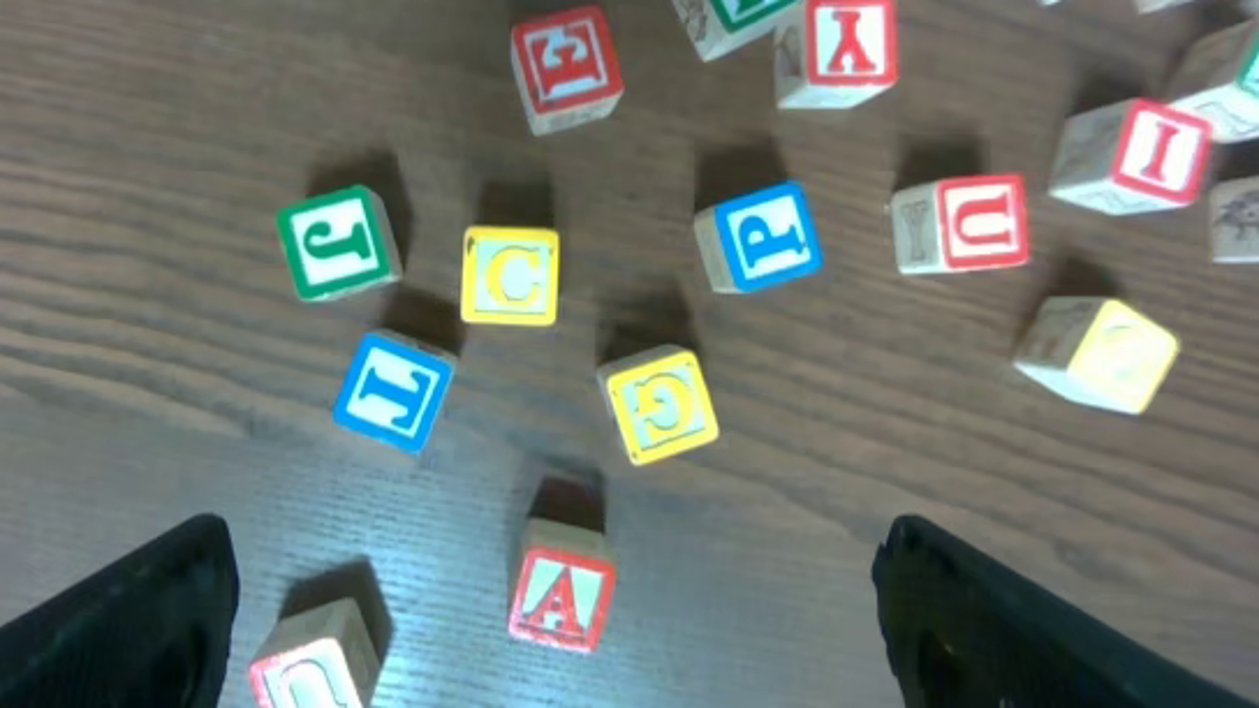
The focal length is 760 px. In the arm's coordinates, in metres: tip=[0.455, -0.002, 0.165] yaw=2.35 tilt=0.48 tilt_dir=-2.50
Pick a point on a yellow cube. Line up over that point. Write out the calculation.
Yellow cube: pixel (656, 394)
Where the gripper would land: (511, 397)
Error right in the picture ≈ 0.045 m
Error up in the picture ≈ 0.005 m
Picture right, in the arm's axes = (cos(yaw), sin(yaw)) = (cos(2.35), sin(2.35)) = (-0.703, 0.711)
Picture up, in the arm's axes = (-sin(yaw), cos(yaw)) = (-0.711, -0.703)
Move = error right × picture right + error up × picture up = 0.045 × (-0.703, 0.711) + 0.005 × (-0.711, -0.703) = (-0.035, 0.028) m
New position = tip + move = (0.455, -0.002) + (-0.035, 0.028) = (0.420, 0.026) m
Distance to move = √((-0.035)² + 0.028²) = 0.045 m
Lined up before moving (within 0.02 m)? 0.045 ≥ 0.02, so no
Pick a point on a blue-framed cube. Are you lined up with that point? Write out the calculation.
Blue-framed cube: pixel (755, 232)
Where the gripper would land: (511, 397)
Error right in the picture ≈ 0.077 m
Error up in the picture ≈ 0.056 m
Picture right, in the arm's axes = (cos(yaw), sin(yaw)) = (cos(2.35), sin(2.35)) = (-0.703, 0.711)
Picture up, in the arm's axes = (-sin(yaw), cos(yaw)) = (-0.711, -0.703)
Move = error right × picture right + error up × picture up = 0.077 × (-0.703, 0.711) + 0.056 × (-0.711, -0.703) = (-0.094, 0.015) m
New position = tip + move = (0.455, -0.002) + (-0.094, 0.015) = (0.361, 0.013) m
Distance to move = √((-0.094)² + 0.015²) = 0.095 m
Lined up (within 0.02 m)? 0.095 ≥ 0.02, so no
